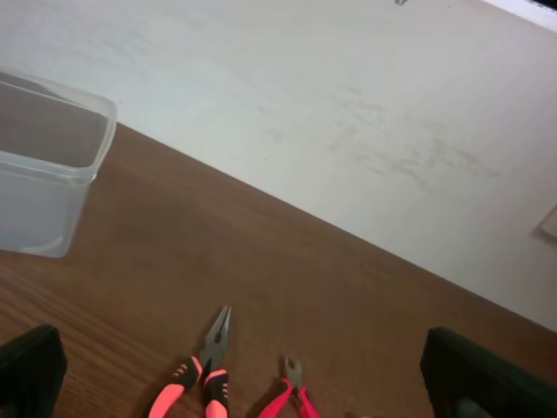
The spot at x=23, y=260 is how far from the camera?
29.9 cm
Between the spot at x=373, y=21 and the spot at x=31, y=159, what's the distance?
46.8 cm
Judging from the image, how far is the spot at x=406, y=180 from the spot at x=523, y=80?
19.6 cm
